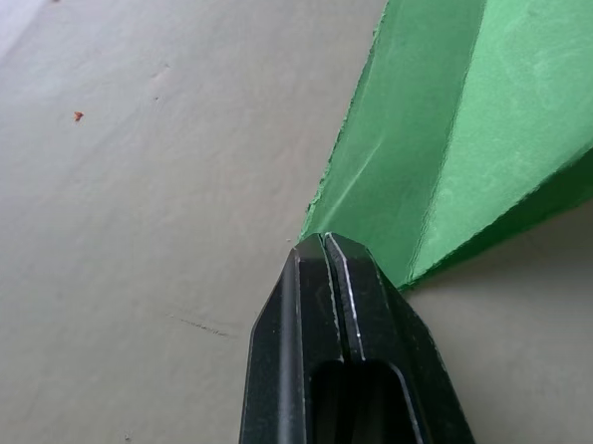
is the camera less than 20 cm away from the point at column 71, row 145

Yes.

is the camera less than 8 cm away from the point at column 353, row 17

No.

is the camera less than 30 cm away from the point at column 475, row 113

Yes.

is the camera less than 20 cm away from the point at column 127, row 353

Yes.

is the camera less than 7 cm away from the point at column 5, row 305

No.

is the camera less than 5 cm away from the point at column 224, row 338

No.

